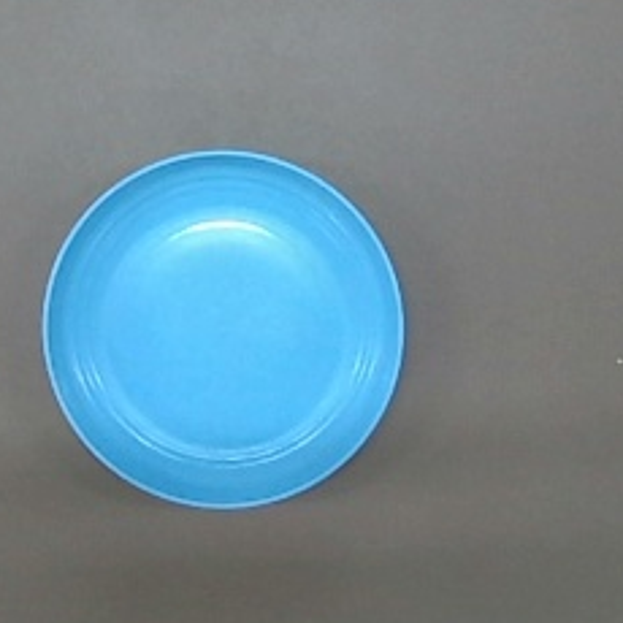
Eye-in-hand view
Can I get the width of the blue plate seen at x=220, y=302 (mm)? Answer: 196 mm
